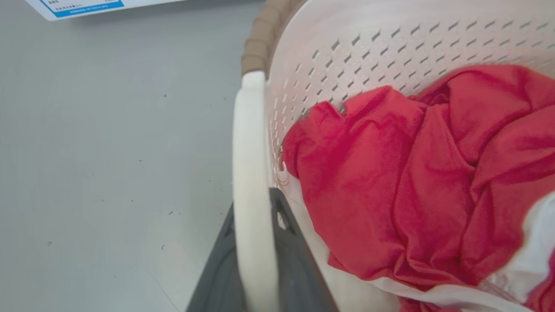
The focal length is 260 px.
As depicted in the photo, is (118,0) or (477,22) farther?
(118,0)

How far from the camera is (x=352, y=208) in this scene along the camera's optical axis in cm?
21.2

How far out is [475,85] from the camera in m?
0.201

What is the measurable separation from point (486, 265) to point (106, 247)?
29.2cm

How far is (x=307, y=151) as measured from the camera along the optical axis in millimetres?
226

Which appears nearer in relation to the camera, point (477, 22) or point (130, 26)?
point (477, 22)

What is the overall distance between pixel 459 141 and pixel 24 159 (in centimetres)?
37.6

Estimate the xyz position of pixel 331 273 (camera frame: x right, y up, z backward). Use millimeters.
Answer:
(43, -95, -216)

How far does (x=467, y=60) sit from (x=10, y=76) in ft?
1.357

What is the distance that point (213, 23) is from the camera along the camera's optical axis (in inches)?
10.51

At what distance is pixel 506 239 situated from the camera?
0.524ft

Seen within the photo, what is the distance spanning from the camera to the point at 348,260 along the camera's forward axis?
20.9cm

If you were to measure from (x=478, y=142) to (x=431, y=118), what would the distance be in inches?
1.36

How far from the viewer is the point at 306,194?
22.4 cm

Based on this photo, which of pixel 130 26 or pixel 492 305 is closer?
pixel 492 305

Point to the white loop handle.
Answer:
[250, 132]

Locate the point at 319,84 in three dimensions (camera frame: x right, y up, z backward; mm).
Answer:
(29, 51, -192)

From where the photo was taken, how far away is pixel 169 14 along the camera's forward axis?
0.266 metres
